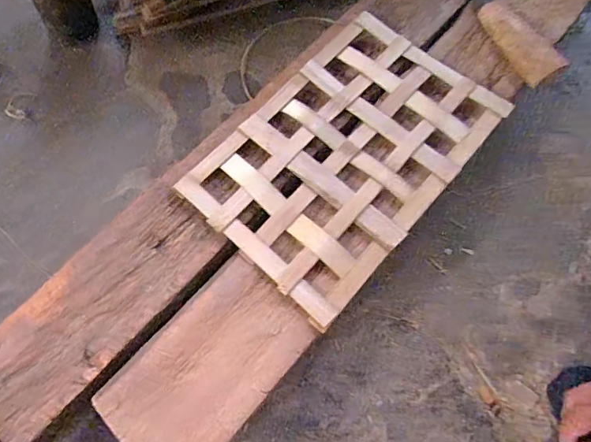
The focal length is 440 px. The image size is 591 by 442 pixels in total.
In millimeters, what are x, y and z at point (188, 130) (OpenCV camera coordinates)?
(-143, -121, 568)

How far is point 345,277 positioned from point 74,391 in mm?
288

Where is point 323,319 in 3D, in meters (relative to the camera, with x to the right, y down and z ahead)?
(0.026, 0.097, 0.452)

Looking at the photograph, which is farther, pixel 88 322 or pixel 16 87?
pixel 16 87

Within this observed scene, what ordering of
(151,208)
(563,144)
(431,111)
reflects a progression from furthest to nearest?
1. (563,144)
2. (431,111)
3. (151,208)

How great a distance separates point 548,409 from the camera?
0.505 m

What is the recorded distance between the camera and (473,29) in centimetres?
57.5

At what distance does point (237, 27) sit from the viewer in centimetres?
62.5

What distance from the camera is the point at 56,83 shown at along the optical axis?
0.574m

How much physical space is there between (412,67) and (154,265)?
397mm

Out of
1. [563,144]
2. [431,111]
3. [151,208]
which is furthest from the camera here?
[563,144]

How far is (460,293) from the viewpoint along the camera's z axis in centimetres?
53.3

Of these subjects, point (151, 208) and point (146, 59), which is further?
point (146, 59)

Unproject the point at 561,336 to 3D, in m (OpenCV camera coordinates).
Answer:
(0.291, 0.125, 0.527)

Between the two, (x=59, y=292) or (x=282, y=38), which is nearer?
(x=59, y=292)

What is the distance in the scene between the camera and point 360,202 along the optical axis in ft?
1.621

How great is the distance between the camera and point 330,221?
19.07 inches

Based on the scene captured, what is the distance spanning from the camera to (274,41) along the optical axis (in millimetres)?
648

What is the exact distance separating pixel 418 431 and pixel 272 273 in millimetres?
217

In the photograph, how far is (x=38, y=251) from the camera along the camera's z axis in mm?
491

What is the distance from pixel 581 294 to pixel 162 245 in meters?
0.478

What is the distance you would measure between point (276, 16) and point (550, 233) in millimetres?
466

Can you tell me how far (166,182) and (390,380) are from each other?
326 millimetres
